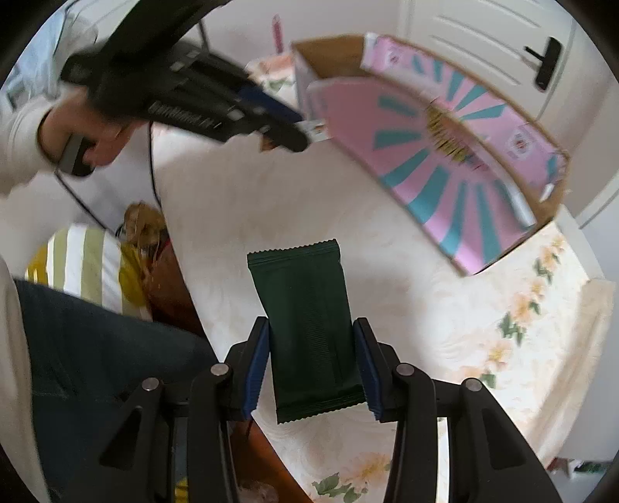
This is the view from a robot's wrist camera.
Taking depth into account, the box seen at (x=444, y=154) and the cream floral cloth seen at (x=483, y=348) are 155 mm apart.
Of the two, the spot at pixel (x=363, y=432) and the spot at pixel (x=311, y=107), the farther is the spot at pixel (x=311, y=107).
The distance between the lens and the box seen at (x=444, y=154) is 134 mm.
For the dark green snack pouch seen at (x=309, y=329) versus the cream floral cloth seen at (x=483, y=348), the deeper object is the cream floral cloth.
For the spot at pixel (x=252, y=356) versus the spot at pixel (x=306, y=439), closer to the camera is the spot at pixel (x=252, y=356).
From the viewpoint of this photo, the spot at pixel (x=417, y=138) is 147 mm away.
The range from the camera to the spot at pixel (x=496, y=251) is 135 mm.
